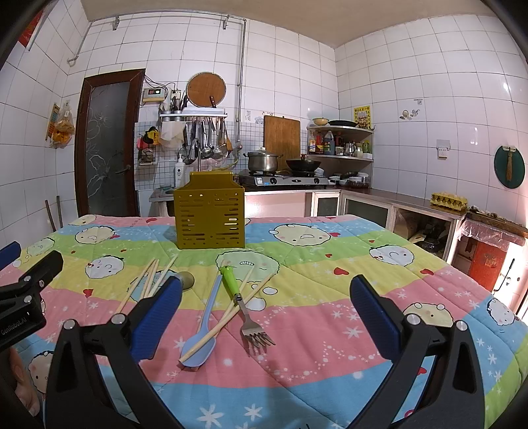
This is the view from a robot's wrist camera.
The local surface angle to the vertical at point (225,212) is 2 degrees.
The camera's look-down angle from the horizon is 15 degrees.
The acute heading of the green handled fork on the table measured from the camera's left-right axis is 66 degrees.
